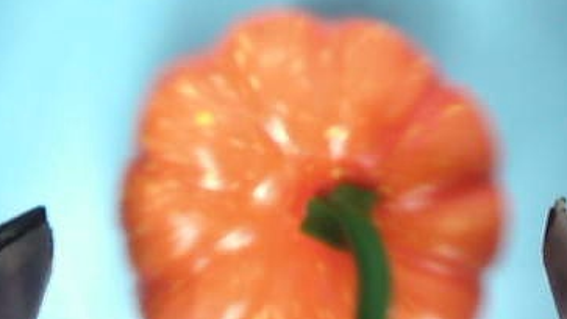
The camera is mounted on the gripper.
how far sideways is the plate at x=25, y=30 from the tool tip
Answer:
left 2.6 in
How far ahead along the tool axis is the plate at x=25, y=30 from the TCP?
Answer:
2.0 in
Do you know how far the fingertips are from the pumpkin at x=313, y=204?
Answer:
0.6 in
